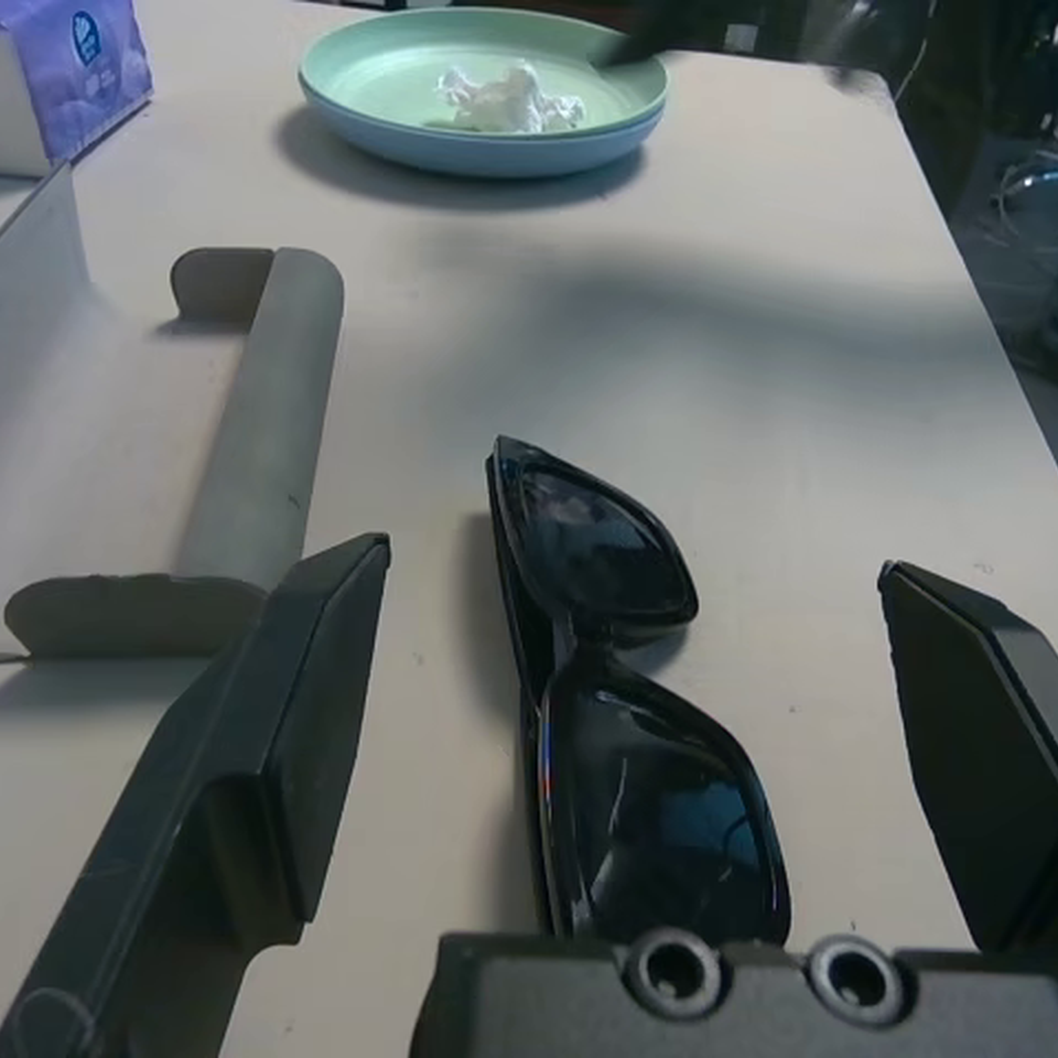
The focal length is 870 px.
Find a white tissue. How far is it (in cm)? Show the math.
Pixel: (508, 104)
Endpoints: (444, 98), (578, 98)
Size in pixels = 578 - 444 = 134 px
Physical size ~ 7.8 cm
Distance = focal length * physical size / size in pixels = 870 * 7.8 / 134 = 50.6 cm
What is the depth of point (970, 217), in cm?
214.7
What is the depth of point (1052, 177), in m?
2.239
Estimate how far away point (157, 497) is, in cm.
26.7
